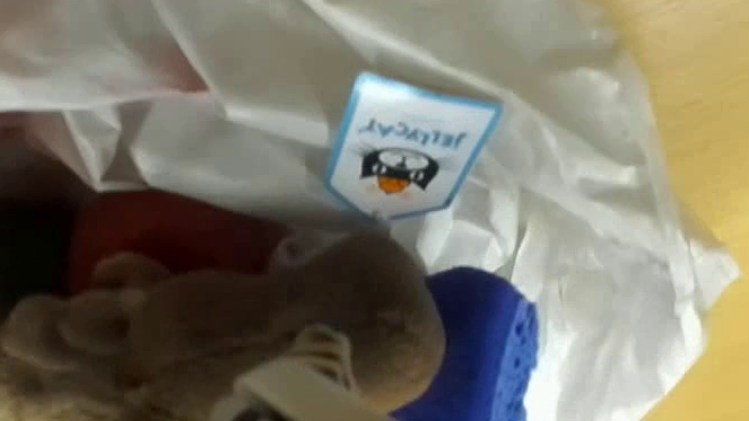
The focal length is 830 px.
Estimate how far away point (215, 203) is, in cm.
22.5
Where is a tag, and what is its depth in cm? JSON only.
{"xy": [414, 148], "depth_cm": 19.4}
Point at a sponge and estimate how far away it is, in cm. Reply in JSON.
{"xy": [471, 356], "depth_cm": 20.5}
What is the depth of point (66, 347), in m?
0.19
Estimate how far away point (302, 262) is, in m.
0.22
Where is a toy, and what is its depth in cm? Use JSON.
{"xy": [199, 339], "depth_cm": 18.6}
